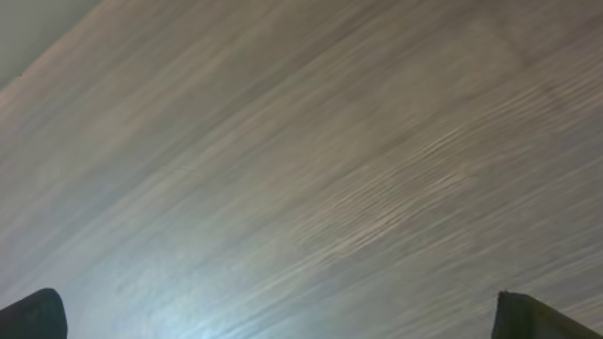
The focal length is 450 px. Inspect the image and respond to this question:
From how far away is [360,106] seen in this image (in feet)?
1.138

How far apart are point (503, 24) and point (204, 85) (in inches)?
9.88

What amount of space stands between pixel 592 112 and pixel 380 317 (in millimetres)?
188

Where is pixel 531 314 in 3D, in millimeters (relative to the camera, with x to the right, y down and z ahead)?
(42, 27, 86)

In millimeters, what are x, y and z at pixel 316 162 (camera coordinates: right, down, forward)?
(11, -6, 352)

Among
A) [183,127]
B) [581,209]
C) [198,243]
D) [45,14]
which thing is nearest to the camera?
[581,209]

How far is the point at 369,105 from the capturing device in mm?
345

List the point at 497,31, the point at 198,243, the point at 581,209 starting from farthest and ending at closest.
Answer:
1. the point at 198,243
2. the point at 497,31
3. the point at 581,209

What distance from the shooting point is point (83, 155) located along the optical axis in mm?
454

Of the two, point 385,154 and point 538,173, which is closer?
point 538,173

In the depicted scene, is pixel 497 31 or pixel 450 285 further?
pixel 497 31

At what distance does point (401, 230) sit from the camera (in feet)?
1.037

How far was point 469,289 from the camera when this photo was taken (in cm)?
29.2

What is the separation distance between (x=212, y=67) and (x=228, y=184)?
0.372 feet

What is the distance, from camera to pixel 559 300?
0.896 ft

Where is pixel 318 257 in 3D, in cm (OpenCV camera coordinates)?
(1.2, 6.4, 33.5)

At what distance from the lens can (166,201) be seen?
0.400 m

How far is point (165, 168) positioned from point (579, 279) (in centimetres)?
32.5

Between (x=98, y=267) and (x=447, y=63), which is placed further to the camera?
(x=98, y=267)

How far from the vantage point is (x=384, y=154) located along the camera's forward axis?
332mm

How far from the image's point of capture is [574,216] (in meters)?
0.278

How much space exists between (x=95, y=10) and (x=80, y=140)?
154 millimetres

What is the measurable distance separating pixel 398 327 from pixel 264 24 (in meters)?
0.270
